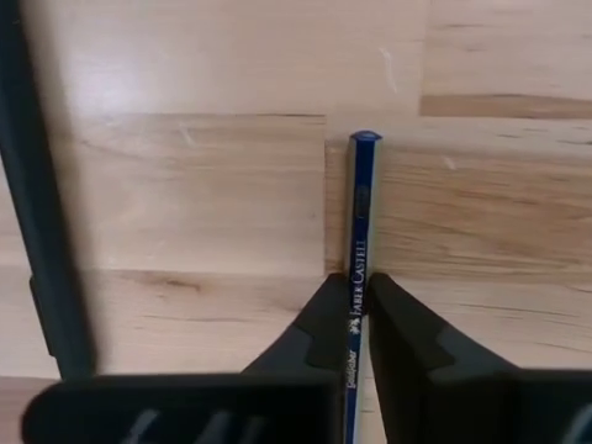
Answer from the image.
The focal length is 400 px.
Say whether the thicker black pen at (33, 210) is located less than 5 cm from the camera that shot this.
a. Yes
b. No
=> b
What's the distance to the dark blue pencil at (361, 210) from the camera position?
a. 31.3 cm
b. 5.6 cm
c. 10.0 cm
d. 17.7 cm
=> c
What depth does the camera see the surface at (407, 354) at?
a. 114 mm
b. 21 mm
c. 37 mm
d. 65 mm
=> d
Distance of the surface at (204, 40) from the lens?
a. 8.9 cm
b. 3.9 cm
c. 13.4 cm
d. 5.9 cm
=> a
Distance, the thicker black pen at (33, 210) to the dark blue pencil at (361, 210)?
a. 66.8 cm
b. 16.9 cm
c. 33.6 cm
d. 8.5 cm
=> d
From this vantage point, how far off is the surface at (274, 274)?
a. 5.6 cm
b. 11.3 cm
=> b
